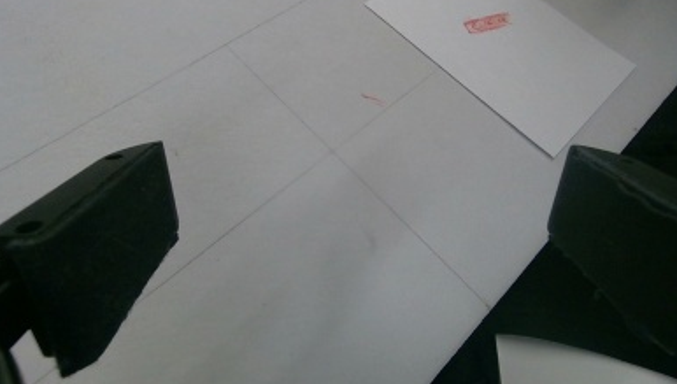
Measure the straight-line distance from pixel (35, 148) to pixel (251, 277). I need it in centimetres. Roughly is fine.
12 centimetres.

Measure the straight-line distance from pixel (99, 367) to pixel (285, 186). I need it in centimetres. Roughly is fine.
11 centimetres.

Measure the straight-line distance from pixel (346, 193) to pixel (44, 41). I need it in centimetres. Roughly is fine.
19 centimetres.

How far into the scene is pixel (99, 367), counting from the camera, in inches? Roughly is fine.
6 inches.

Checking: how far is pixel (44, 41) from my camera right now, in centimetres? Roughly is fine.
20 centimetres.

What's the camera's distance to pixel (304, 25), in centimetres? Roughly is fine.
23 centimetres.

